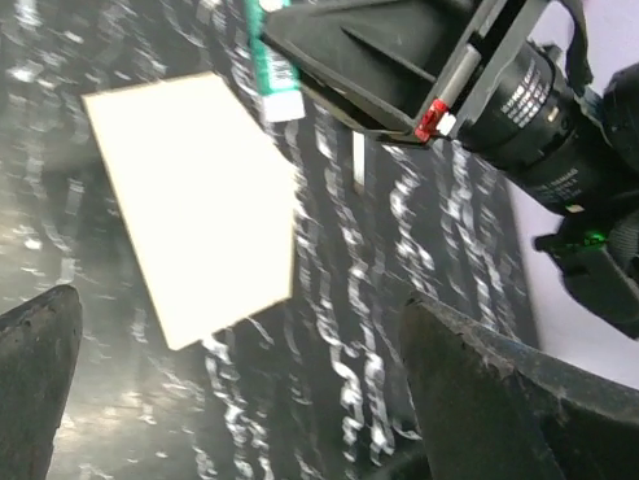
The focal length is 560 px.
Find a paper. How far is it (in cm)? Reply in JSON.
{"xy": [201, 174], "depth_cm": 50.9}
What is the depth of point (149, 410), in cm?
45.5
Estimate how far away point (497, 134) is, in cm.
27.9
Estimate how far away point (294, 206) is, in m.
0.567
